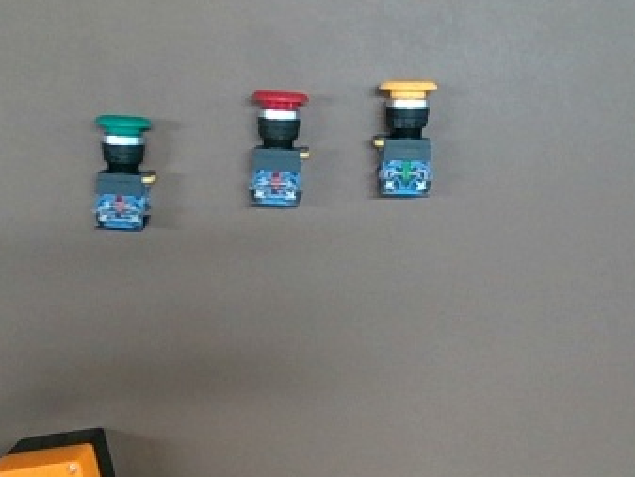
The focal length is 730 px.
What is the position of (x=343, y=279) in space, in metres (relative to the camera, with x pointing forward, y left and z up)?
(0.548, -0.020, -0.032)

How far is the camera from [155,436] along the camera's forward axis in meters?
0.57

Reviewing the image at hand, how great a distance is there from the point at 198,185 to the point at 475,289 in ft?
0.72

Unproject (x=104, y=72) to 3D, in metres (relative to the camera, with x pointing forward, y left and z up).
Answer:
(0.525, 0.151, 0.116)

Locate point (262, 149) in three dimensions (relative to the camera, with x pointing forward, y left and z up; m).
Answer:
(0.508, 0.038, 0.060)

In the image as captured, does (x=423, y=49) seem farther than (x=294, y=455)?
No

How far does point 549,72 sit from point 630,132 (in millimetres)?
73

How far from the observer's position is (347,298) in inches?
21.64

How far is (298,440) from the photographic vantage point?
1.858 ft

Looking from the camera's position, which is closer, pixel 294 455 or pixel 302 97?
pixel 302 97

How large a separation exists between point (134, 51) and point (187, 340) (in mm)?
213

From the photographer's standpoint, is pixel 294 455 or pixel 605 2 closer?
pixel 605 2

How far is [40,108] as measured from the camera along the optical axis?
1.737ft

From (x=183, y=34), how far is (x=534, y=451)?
0.41 meters

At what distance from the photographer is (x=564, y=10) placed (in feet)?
1.70

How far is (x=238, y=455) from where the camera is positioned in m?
0.57

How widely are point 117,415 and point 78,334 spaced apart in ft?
0.23

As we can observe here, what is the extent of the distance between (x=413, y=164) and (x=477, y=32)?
0.10 meters

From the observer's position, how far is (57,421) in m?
0.56

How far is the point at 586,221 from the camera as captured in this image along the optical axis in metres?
0.54

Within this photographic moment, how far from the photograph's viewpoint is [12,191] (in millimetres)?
538
